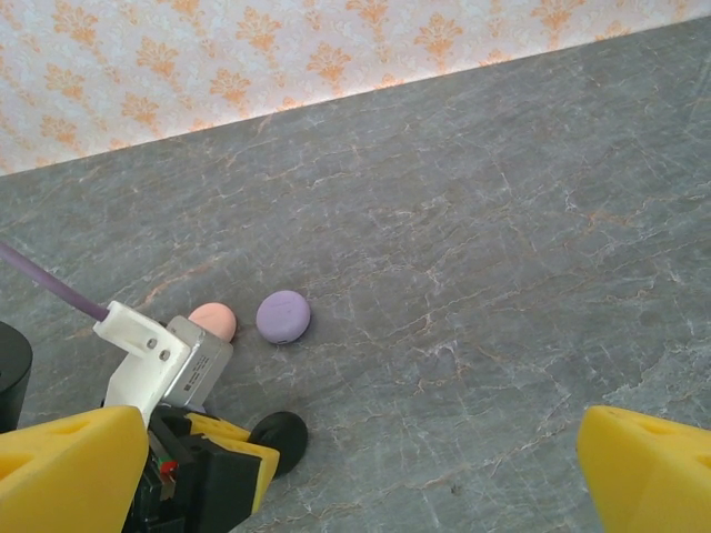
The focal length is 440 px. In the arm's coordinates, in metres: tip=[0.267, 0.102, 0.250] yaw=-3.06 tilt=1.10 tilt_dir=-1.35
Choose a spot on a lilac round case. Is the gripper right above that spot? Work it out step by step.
Lilac round case: at (284, 311)
Spot straight below the gripper: (458, 524)
Gap right in the picture ≈ -0.128 m
Gap up in the picture ≈ 0.163 m
Picture right, in the arm's axes = (cos(yaw), sin(yaw)) = (cos(-3.06), sin(-3.06)) = (-0.997, -0.082)
Picture up, in the arm's axes = (-sin(yaw), cos(yaw)) = (0.082, -0.997)
Move = gap right × picture right + gap up × picture up = -0.128 × (-0.997, -0.082) + 0.163 × (0.082, -0.997) = (0.141, -0.152) m
New position = tip + move = (0.267, 0.102) + (0.141, -0.152) = (0.408, -0.050) m
Distance to move = √(0.141² + (-0.152)²) = 0.207 m
Lined up (within 0.02 m)? 0.207 ≥ 0.02, so no
